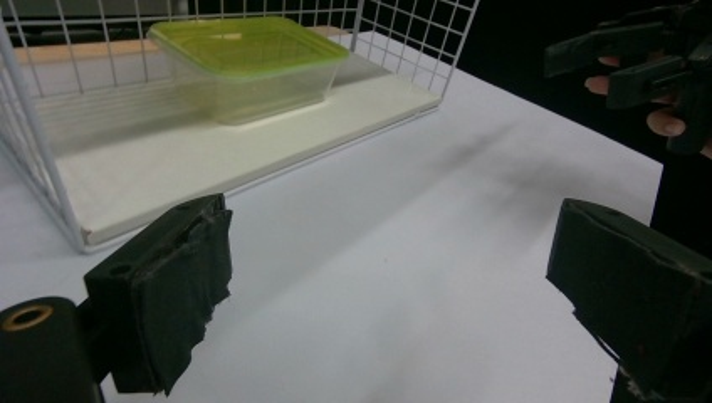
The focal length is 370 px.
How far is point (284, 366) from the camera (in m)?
0.175
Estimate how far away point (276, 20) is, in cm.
38.5
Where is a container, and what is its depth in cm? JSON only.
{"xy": [246, 69], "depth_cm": 27.0}
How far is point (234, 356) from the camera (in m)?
0.174
